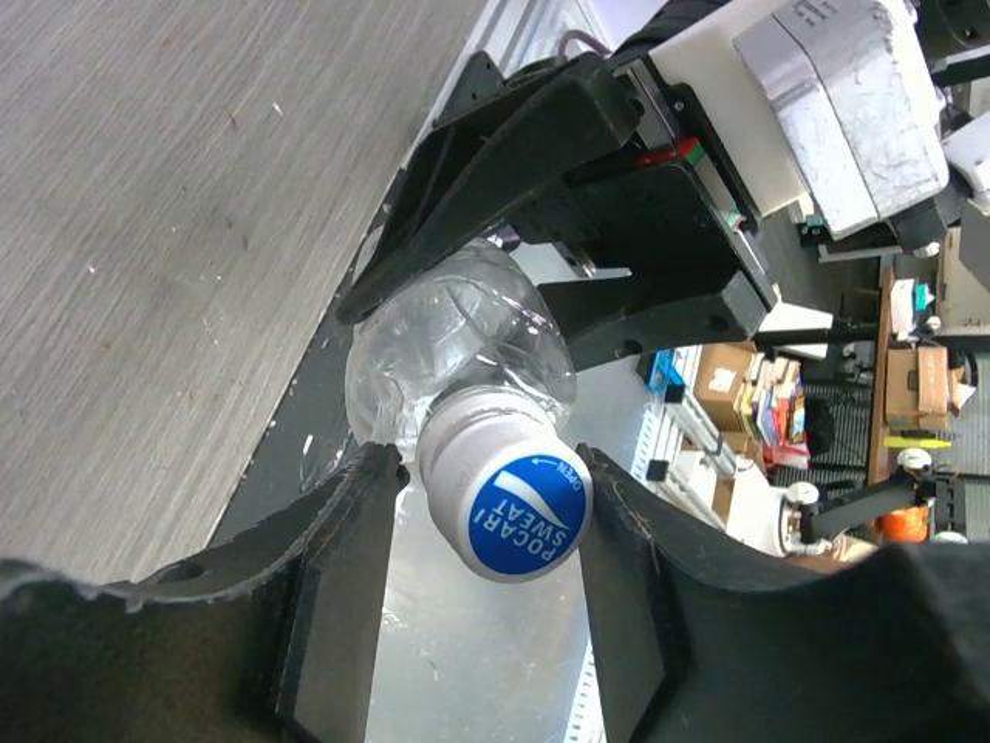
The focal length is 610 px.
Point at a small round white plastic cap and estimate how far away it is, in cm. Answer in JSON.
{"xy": [506, 486], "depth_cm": 11.1}
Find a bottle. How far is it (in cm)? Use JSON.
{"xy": [461, 380], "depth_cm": 15.4}
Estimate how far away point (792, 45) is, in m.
0.115
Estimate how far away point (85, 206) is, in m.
0.307
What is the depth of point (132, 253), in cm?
32.3
